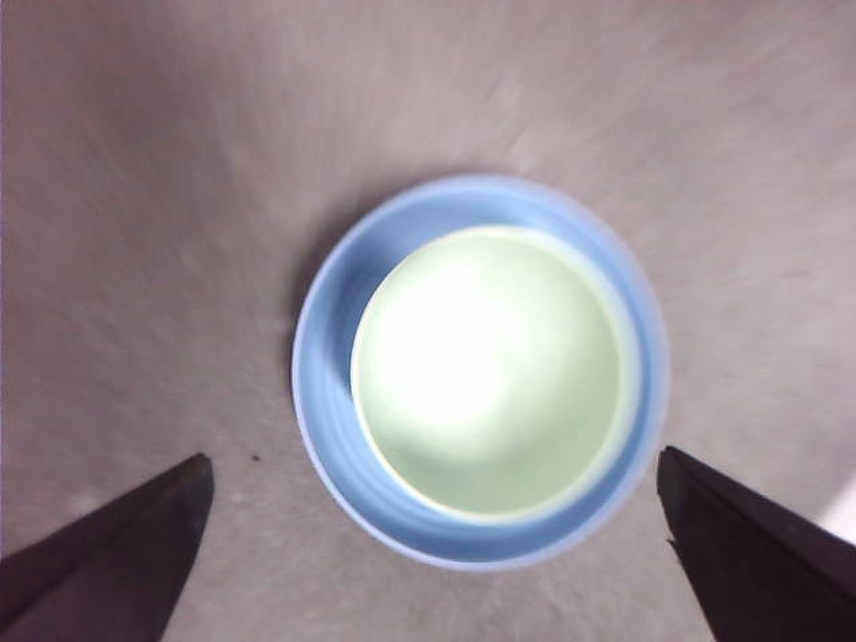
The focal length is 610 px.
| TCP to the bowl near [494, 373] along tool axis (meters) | 0.204 |
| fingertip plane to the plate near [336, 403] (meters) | 0.179 |
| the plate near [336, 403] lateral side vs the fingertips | left |
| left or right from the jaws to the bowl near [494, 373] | right |
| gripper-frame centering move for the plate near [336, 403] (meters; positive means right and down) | (-0.055, 0.081) |
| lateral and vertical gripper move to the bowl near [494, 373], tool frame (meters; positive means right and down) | (0.030, 0.076) |
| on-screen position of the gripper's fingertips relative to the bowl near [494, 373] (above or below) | below |
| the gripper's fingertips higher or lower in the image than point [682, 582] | higher |
